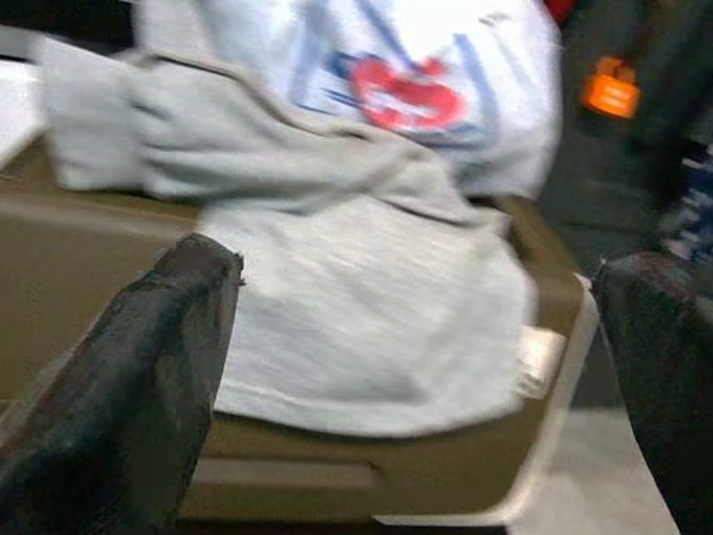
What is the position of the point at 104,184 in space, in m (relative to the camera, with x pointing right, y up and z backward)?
(-0.140, 0.046, -0.307)

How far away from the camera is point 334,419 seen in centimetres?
32.0

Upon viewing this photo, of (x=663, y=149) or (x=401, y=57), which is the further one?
(x=663, y=149)

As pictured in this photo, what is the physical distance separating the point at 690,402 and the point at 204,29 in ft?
1.230

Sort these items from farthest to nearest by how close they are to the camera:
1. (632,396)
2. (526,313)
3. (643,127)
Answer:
(643,127)
(526,313)
(632,396)

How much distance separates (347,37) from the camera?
1.226 feet

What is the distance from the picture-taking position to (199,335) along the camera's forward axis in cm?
8.1

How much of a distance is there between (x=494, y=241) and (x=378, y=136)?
0.102 m

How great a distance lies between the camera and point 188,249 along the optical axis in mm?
90

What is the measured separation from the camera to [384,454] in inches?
14.42

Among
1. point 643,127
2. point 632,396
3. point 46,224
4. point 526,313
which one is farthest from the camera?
point 643,127

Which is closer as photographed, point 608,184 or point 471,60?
point 471,60

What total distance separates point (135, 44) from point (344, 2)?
0.476 ft

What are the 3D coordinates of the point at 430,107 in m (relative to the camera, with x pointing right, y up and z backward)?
(0.054, 0.116, -0.394)

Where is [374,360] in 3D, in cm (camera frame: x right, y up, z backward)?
(1.0, -5.2, -31.1)

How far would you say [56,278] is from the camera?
299mm

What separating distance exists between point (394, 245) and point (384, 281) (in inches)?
0.86

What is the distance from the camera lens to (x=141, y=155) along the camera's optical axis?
0.299 meters

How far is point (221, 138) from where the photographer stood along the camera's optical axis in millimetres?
295

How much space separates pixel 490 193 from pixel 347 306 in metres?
0.207

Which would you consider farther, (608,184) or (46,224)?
(608,184)

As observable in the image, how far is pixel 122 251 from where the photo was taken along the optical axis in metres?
0.301

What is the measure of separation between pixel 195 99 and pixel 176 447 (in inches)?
9.67
